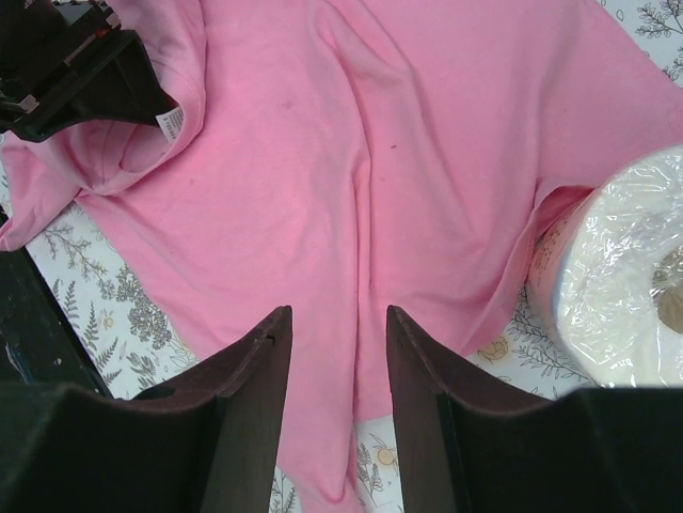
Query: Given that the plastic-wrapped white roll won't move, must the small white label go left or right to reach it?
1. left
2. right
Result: 2
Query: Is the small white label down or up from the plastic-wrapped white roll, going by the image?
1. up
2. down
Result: 1
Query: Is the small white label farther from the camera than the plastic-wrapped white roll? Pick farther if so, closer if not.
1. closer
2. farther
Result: 2
